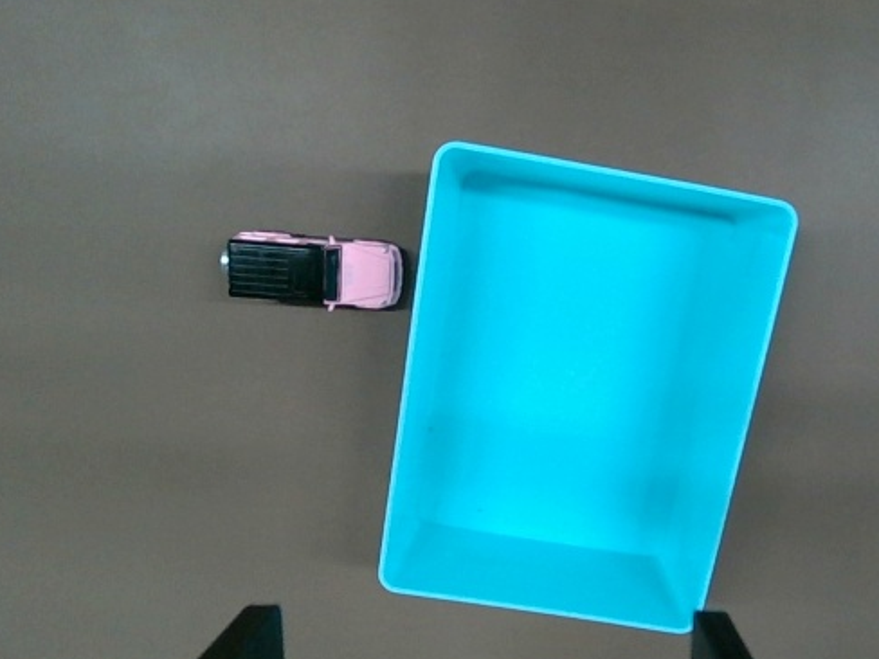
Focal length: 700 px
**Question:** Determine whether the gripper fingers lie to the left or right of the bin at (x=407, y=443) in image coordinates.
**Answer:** Right.

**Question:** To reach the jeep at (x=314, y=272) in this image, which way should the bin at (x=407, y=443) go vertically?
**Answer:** Up.

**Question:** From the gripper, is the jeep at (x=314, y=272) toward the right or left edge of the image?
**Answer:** Left.

